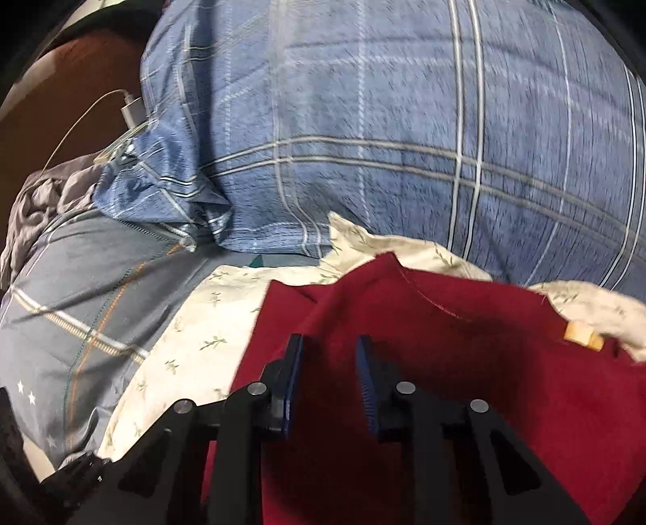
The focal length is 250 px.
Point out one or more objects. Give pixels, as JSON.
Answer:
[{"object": "tan neck label", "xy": [583, 337]}]

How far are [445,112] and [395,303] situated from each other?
14.0cm

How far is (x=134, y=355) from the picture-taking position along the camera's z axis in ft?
0.62

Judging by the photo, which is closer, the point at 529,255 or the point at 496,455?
the point at 496,455

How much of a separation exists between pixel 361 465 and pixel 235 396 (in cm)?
5.8

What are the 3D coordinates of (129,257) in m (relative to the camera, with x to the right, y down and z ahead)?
(-0.232, -0.022, 0.224)

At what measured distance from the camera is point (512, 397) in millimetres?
84

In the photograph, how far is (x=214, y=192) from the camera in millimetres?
269

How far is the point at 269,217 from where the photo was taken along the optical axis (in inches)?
10.84

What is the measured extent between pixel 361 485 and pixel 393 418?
4.1 centimetres

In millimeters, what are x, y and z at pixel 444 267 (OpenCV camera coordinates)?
(90, -6, 175)

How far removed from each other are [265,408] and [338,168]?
18.2 centimetres

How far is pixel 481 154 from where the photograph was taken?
0.446ft

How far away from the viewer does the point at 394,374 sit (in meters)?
0.08

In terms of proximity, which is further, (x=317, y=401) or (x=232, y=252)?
(x=232, y=252)

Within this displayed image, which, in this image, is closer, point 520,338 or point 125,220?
point 520,338

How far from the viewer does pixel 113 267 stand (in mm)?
209

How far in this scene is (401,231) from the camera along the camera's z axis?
19.6 cm
